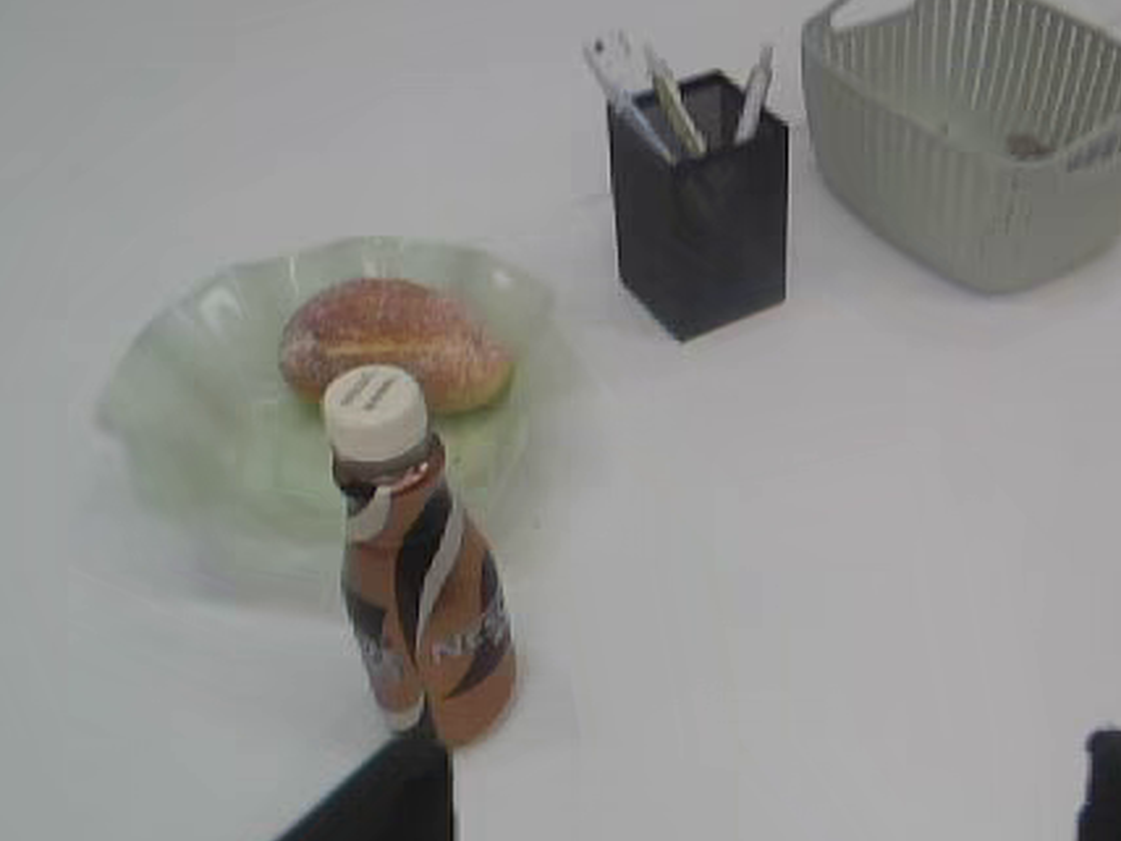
the bottle at x=425, y=588 aperture needed (cm) = 5
